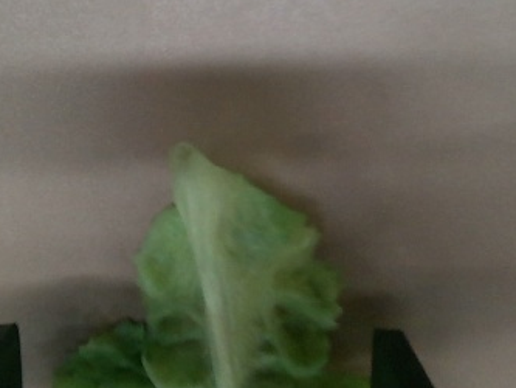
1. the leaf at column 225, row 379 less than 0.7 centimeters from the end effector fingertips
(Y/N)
N.
